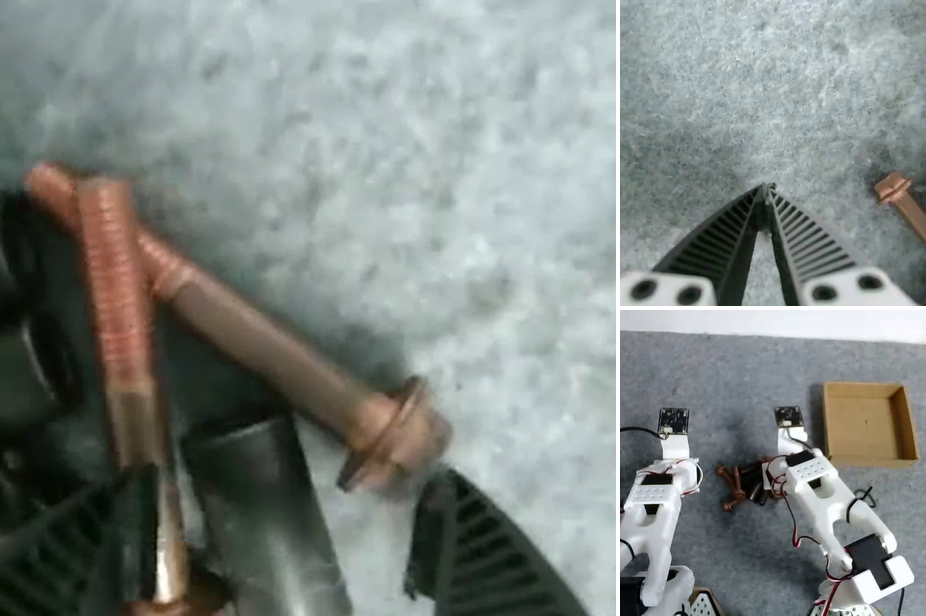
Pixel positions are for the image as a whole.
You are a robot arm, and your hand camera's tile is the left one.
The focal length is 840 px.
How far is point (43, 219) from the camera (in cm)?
13.3
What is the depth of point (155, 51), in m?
0.127
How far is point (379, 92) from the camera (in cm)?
12.5
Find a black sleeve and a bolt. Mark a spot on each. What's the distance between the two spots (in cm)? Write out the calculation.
Black sleeve: at (267, 526), depth ≈ 12.4 cm
Bolt: at (127, 387), depth ≈ 12.6 cm
Gap across the image ≈ 2.9 cm
Depth gap = 12.6 - 12.4 = 0.2 cm
Total distance = √(gap across the image² + depth gap²) = √(2.9² + 0.2²) = 2.9 cm
